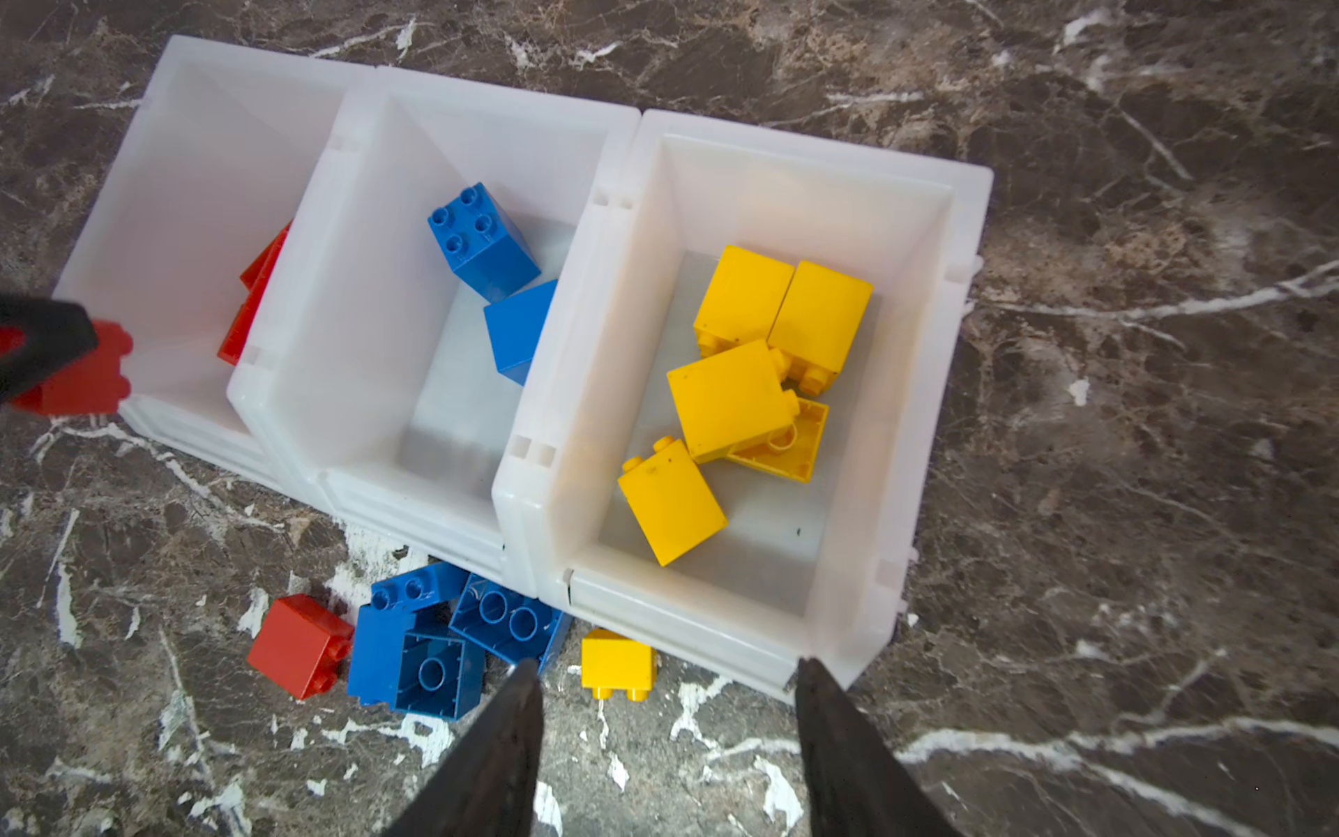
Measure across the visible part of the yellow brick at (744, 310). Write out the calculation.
Real size ≈ 3.1 cm
Opposite edges: (706, 294), (773, 322)
Size in the image = sqrt((773 - 706)^2 + (322 - 294)^2) = 73 px
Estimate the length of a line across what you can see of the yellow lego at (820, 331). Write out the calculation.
Real size ≈ 3.1 cm
Opposite edges: (777, 315), (851, 344)
Size in the image = sqrt((851 - 777)^2 + (344 - 315)^2) = 79 px
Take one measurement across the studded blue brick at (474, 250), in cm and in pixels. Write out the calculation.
Real size ≈ 3.5 cm
Opposite edges: (450, 267), (513, 224)
Size in the image = sqrt((513 - 450)^2 + (267 - 224)^2) = 76 px
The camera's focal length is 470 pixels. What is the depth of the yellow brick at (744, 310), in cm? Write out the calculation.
Distance = focal length * real size / size in the image = 470 * 3.1 / 73 = 20.0 cm
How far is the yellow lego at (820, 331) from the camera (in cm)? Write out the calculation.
Distance = focal length * real size / size in the image = 470 * 3.1 / 79 = 18.4 cm
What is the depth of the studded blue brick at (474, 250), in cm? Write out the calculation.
Distance = focal length * real size / size in the image = 470 * 3.5 / 76 = 21.6 cm
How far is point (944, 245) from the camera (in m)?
0.148
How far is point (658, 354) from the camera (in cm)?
23.6
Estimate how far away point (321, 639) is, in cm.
23.0
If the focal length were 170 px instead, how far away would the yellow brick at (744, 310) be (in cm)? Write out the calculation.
Distance = focal length * real size / size in the image = 170 * 3.1 / 73 = 7.2 cm
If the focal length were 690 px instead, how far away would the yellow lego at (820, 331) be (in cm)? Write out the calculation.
Distance = focal length * real size / size in the image = 690 * 3.1 / 79 = 27.1 cm
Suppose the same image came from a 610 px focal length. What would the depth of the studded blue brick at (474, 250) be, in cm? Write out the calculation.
Distance = focal length * real size / size in the image = 610 * 3.5 / 76 = 28.1 cm
